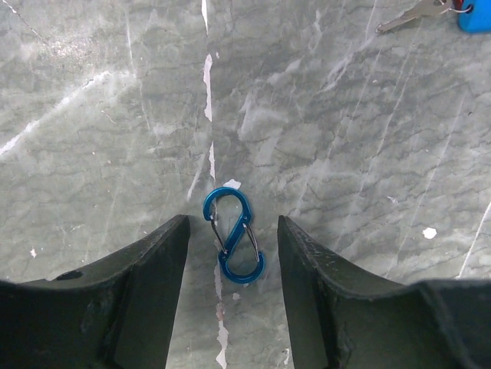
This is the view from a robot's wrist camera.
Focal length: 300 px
Suppose the glossy blue plastic tag at (476,21) and the blue carabiner swapped positions. From the camera's view, which side of the glossy blue plastic tag at (476,21) would the blue carabiner sit on, right or left? Right.
To slide the glossy blue plastic tag at (476,21) away from the centre of the photo, which side of it should I push, right or left? Left.
